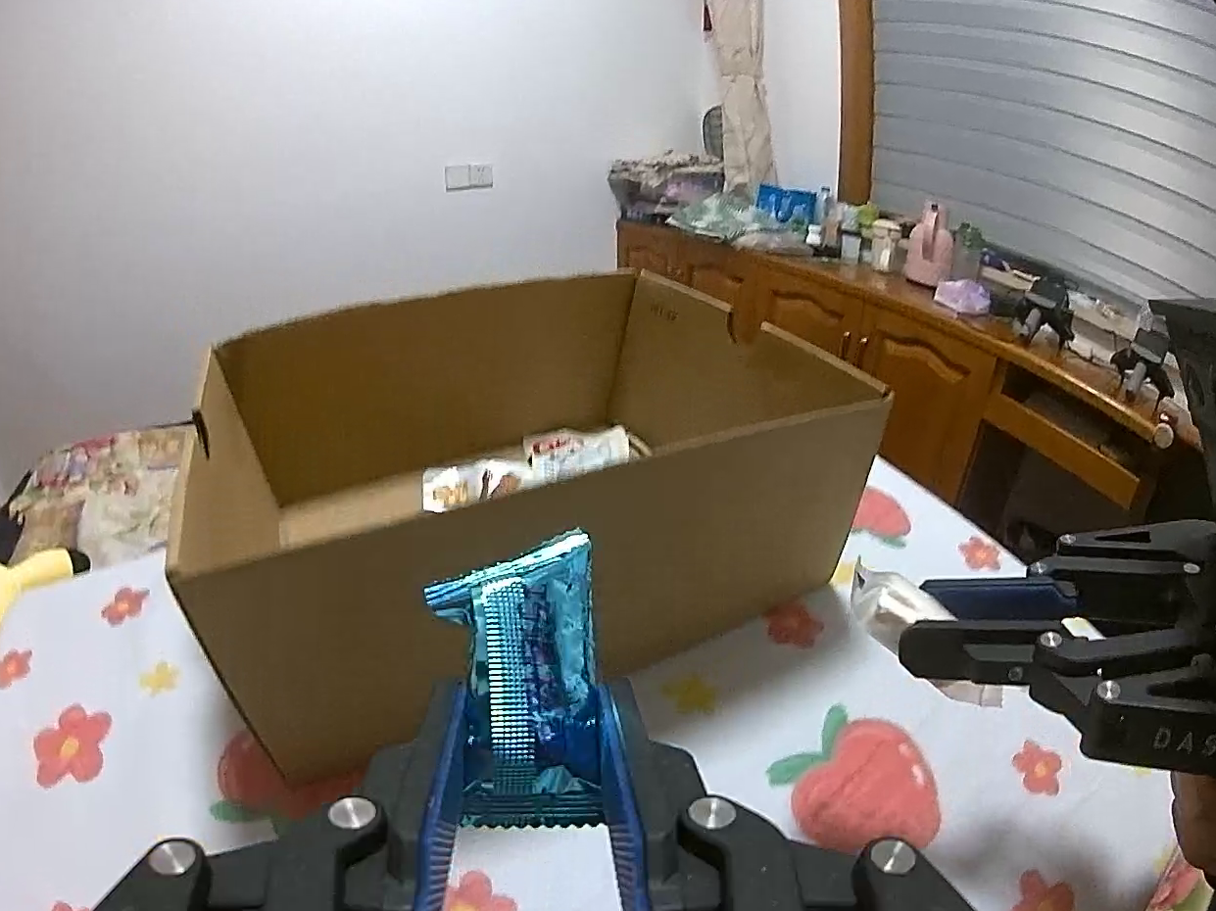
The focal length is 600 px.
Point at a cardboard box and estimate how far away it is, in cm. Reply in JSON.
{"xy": [384, 376], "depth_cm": 37.8}
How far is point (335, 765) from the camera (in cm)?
22.8
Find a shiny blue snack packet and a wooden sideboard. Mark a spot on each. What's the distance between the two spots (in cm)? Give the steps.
Shiny blue snack packet: pixel (531, 716), depth ≈ 11.1 cm
Wooden sideboard: pixel (967, 380), depth ≈ 103.7 cm
Difference across the image ≈ 102.3 cm
Depth difference = 103.7 - 11.1 = 92.6 cm
Straight-line distance = √(difference across the image² + depth difference²) = √(102.3² + 92.6²) = 138.0 cm
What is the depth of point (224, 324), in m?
1.714
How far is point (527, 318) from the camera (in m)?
0.398
